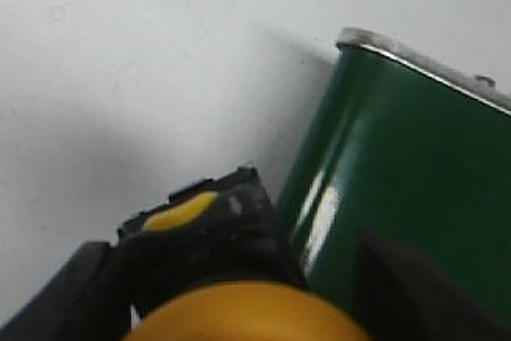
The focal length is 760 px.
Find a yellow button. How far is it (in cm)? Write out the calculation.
Pixel: (183, 213)
Edge pixels: (143, 231), (216, 198)
Span in the image = √((216 - 143)² + (231 - 198)²) = 80 px
Actual span ≈ 1.3 cm
Distance = focal length · actual span / span in the image = 760 · 1.3 / 80 = 12.3 cm
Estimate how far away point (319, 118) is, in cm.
22.1
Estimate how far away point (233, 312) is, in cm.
9.8
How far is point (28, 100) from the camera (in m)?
0.263
